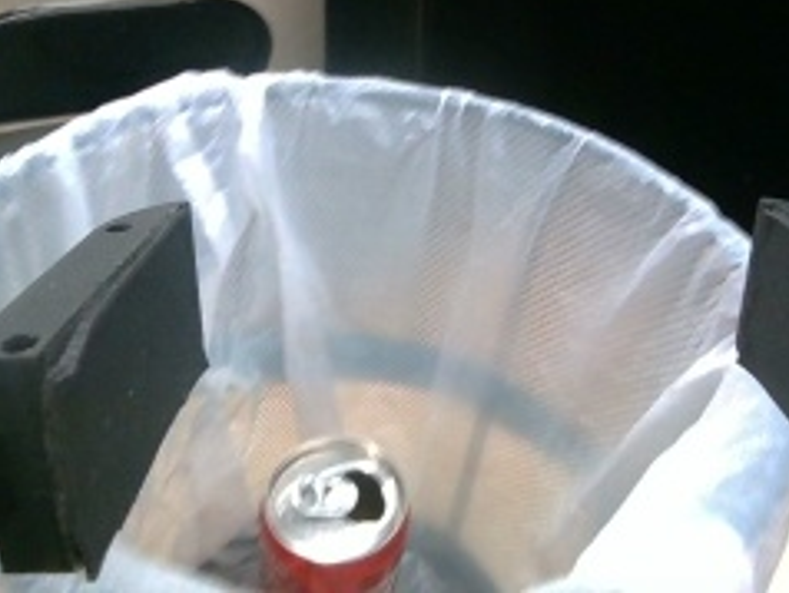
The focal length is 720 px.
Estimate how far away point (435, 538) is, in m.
0.393
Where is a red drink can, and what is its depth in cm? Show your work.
Location: (339, 525)
Edge pixels: (260, 515), (409, 515)
Span in pixels = 409 - 260 = 149 px
Physical span: about 5.6 cm
Distance from the camera = focal length * physical span / span in pixels = 720 * 5.6 / 149 = 27.1 cm
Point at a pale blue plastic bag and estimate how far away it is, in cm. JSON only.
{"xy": [412, 233], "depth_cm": 32.3}
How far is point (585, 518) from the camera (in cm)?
30.2
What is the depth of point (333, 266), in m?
0.330
